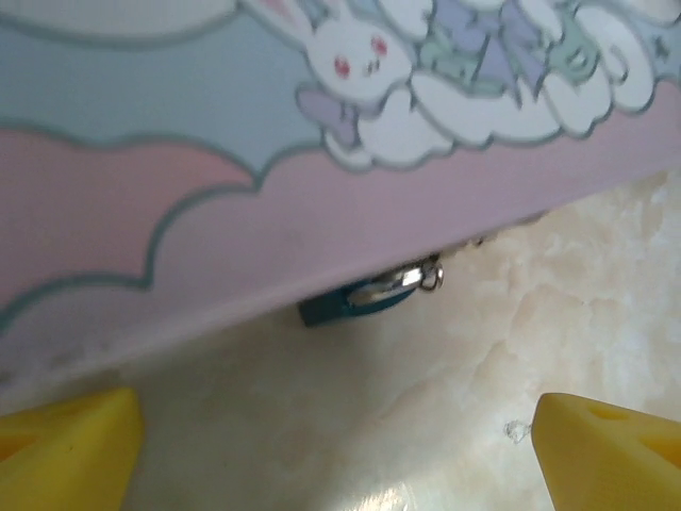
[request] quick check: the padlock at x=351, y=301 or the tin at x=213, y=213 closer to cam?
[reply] It looks like the tin is nearer.
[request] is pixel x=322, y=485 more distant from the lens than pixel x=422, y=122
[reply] Yes.
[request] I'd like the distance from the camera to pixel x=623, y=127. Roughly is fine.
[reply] Its depth is about 69mm.
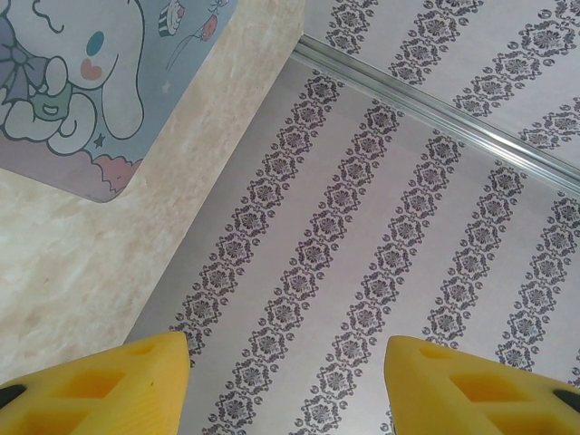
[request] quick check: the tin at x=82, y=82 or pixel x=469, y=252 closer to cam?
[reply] It looks like the tin at x=82, y=82 is nearer.
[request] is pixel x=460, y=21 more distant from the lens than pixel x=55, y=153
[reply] Yes.
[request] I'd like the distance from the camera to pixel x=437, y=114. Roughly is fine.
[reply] Its depth is about 691mm.
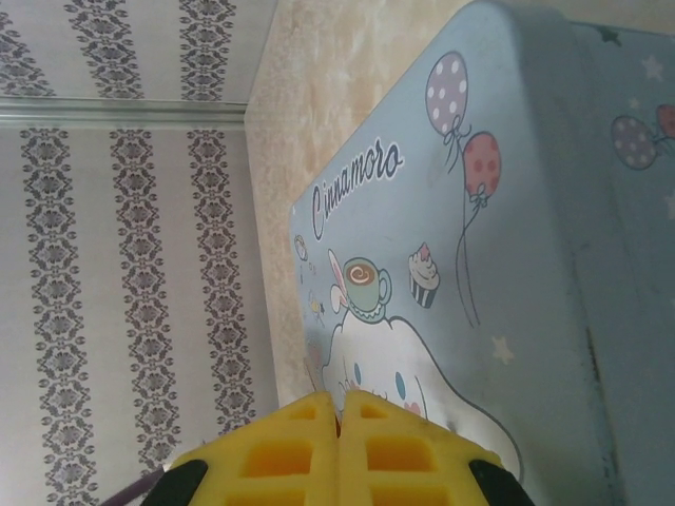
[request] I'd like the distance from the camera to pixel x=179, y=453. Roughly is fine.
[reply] Its depth is about 717mm.
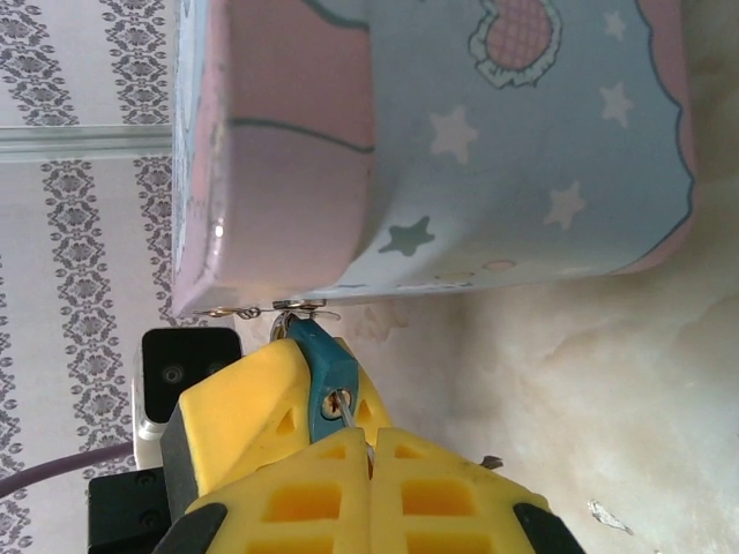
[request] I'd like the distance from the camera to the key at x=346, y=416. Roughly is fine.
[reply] Its depth is about 109mm.
